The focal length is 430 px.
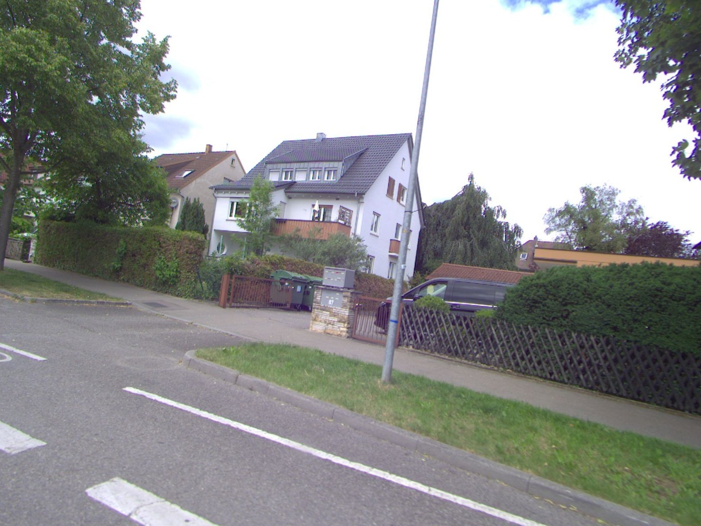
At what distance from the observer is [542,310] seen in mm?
8005

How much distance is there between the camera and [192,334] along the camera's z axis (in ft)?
28.6

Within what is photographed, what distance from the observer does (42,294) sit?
10534 mm

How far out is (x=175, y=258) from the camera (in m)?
13.9

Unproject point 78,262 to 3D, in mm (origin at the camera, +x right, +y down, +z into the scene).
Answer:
(-11325, -25, 17751)

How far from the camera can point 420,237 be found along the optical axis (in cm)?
3865

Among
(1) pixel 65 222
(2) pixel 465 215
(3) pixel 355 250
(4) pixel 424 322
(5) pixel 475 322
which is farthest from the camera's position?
(2) pixel 465 215

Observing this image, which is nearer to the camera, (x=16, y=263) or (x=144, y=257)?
(x=144, y=257)

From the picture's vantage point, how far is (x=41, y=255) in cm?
1956

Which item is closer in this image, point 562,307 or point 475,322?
point 562,307

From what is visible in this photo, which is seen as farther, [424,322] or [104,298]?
[104,298]

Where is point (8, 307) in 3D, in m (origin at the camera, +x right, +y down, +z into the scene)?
(-7.16, 0.88, 8.85)

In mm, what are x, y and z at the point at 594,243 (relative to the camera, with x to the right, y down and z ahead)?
(18523, -1435, 33355)

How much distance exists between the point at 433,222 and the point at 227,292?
90.2 feet

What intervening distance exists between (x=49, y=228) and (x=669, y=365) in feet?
74.2

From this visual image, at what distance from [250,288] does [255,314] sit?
3.41m

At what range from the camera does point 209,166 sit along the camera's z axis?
3860 centimetres

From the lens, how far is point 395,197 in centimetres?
3082

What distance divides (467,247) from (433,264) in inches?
121

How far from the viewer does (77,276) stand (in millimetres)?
16964

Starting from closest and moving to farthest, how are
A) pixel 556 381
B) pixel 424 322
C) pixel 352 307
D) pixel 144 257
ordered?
1. pixel 556 381
2. pixel 424 322
3. pixel 352 307
4. pixel 144 257

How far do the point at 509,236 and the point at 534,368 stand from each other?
32.0 meters

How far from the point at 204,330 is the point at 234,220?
21.2 metres
